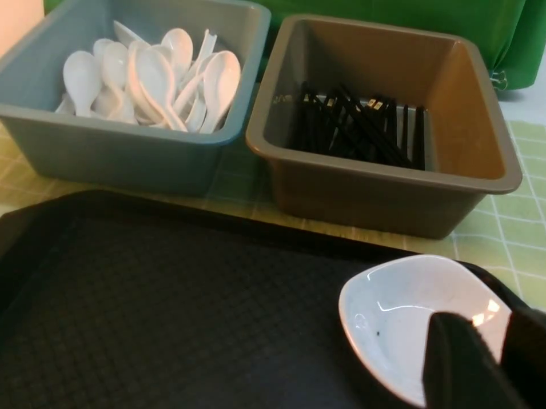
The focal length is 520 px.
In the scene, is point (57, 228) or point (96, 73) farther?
point (96, 73)

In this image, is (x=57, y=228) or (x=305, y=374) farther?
(x=57, y=228)

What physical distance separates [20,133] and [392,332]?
352 millimetres

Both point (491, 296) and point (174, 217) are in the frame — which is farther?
point (174, 217)

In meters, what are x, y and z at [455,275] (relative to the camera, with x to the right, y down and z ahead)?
(0.148, 0.058, 0.413)

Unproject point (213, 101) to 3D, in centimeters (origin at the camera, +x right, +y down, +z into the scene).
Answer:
(-6.2, -10.7, 54.8)

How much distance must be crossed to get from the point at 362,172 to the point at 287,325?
5.23 inches

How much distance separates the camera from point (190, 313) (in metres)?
0.400

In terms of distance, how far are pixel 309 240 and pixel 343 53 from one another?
0.290 m

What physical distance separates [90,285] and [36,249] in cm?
5.6

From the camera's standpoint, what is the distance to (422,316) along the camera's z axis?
0.411 meters

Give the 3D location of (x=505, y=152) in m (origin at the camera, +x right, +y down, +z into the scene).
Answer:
(0.200, -0.045, 0.440)

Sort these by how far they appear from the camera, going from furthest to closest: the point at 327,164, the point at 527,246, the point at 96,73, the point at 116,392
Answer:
the point at 96,73
the point at 527,246
the point at 327,164
the point at 116,392

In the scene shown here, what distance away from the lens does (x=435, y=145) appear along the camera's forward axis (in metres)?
0.605

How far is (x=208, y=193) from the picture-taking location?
0.513 m

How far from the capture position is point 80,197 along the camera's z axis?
0.474m

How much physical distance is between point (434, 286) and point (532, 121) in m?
0.372

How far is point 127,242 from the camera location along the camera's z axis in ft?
1.483

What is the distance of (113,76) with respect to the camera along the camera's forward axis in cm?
56.5

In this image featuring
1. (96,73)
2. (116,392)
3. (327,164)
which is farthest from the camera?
(96,73)

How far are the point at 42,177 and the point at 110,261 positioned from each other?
0.446 ft

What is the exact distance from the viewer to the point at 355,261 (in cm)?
45.3

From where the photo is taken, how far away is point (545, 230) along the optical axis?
507mm
